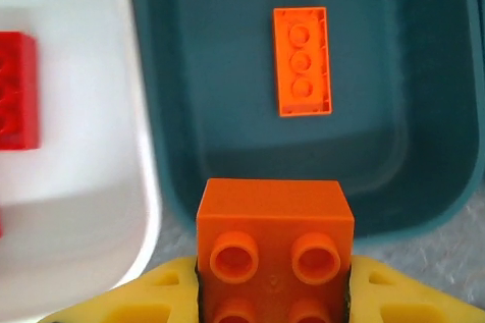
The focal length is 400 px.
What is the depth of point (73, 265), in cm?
23.0
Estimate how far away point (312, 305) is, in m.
0.081
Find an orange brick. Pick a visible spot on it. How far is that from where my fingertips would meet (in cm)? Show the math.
Where the fingertips would meet: pixel (272, 281), depth ≈ 9.4 cm
Orange brick: pixel (275, 238), depth ≈ 8.1 cm
Ahead = object depth − fingertip depth = 8.1 − 9.4 = -1.3 cm
Right of the fingertips ≈ 0.1 cm
Down from the fingertips ≈ -1.3 cm
Total distance = √(ahead² + right² + down²) = √((-1.3)² + 0.1² + (-1.3)²) = 1.8 cm
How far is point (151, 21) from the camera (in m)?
0.185
